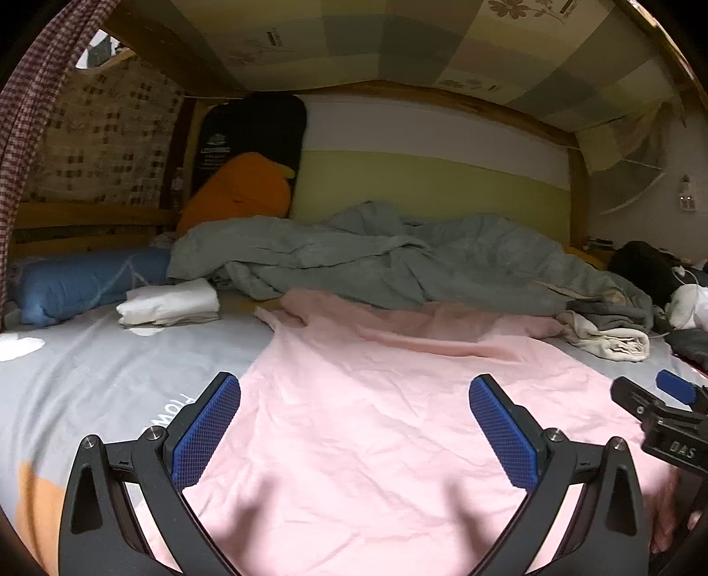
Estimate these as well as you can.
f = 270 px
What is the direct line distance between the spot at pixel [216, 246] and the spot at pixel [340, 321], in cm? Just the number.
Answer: 42.2
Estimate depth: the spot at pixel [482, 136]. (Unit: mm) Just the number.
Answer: 1039
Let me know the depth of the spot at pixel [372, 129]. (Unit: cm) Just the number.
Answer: 104.9
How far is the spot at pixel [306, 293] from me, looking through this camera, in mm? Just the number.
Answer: 494
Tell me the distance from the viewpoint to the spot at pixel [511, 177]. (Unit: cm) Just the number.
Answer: 107.6
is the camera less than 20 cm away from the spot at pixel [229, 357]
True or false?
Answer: false
